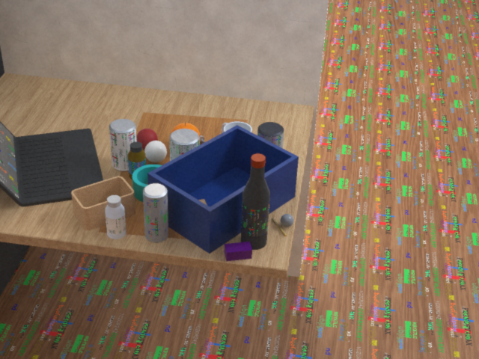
[request] Which one is farther, camera-wise: the block at pixel 238,251 or the ball at pixel 156,151? Answer in a sentence.
[reply] Out of the block at pixel 238,251 and the ball at pixel 156,151, the one further from the camera is the ball.
[request] Set the gripper width for the ball at pixel 156,151: how wide is it? Answer in a sentence.
[reply] The estimated width of the ball at pixel 156,151 is 6 cm.
[request] Guess how far the can at pixel 121,142 is from the lens. Answer in a sentence.
[reply] The can at pixel 121,142 lies at roughly 192 cm from the camera.
